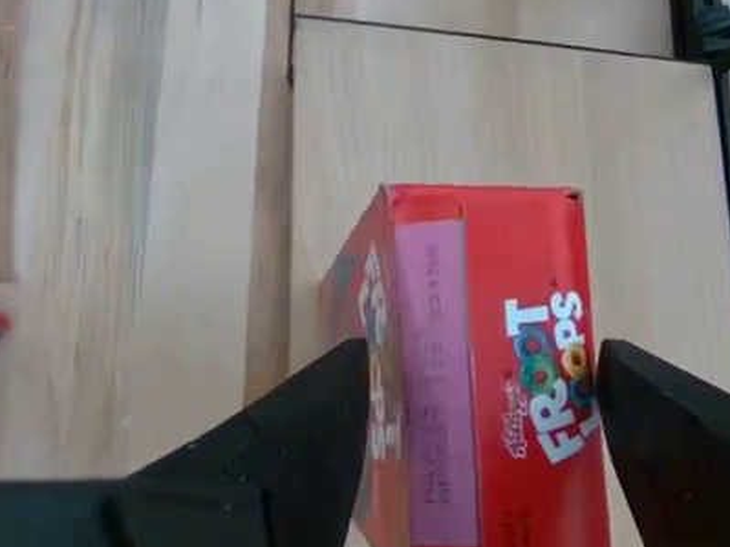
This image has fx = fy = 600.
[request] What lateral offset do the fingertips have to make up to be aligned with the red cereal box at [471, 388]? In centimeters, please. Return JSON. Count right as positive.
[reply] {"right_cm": -0.4}
